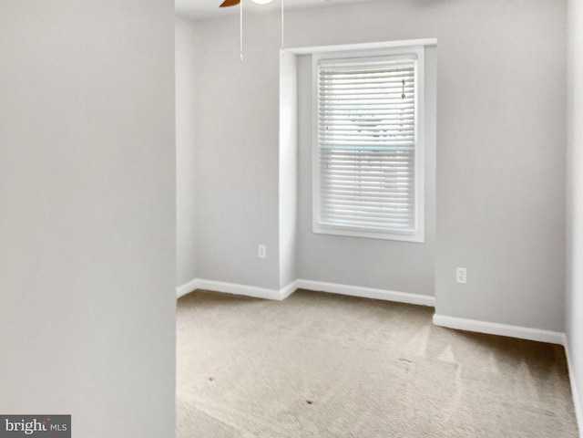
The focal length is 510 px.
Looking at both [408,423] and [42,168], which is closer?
[42,168]

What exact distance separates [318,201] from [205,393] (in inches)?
93.5

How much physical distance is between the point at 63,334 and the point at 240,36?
150 inches

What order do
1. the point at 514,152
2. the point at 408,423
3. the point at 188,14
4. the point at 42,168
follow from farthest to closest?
1. the point at 188,14
2. the point at 514,152
3. the point at 408,423
4. the point at 42,168

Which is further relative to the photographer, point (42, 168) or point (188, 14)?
point (188, 14)

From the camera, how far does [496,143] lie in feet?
11.9

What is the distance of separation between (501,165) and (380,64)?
141 centimetres

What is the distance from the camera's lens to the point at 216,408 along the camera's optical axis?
266cm

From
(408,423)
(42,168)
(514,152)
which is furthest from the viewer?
(514,152)

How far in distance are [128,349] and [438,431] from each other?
1.73 metres

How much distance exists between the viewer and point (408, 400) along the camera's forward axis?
277 cm

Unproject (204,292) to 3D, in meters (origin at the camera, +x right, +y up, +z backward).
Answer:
(-0.81, -0.68, -4.80)

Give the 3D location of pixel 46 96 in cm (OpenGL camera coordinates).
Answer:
(-51, 25, -107)

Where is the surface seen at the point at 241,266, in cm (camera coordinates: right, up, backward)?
(-46, -44, -474)

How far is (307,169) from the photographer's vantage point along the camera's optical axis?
481cm

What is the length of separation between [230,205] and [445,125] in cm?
203

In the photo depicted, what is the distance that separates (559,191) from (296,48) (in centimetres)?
234

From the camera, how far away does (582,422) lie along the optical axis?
2.41m

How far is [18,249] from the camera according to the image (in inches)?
40.4

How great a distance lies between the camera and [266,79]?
14.6 ft

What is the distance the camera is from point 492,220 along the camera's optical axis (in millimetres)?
3682

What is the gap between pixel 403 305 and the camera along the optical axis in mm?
4434
